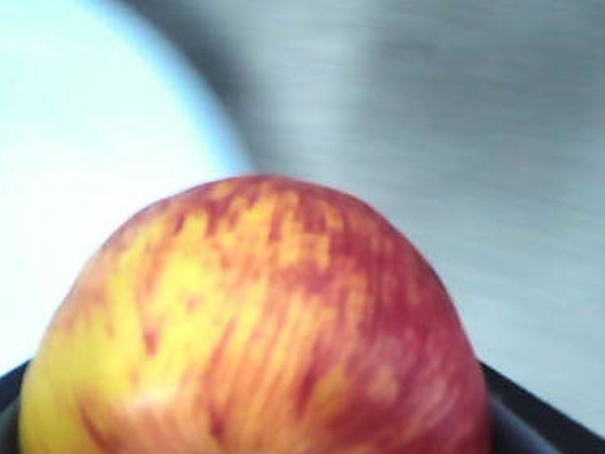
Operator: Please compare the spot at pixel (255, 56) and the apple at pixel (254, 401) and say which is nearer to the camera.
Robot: The apple at pixel (254, 401).
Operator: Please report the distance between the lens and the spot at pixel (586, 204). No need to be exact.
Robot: 227 millimetres.
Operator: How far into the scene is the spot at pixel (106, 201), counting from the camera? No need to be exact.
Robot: 243 millimetres.
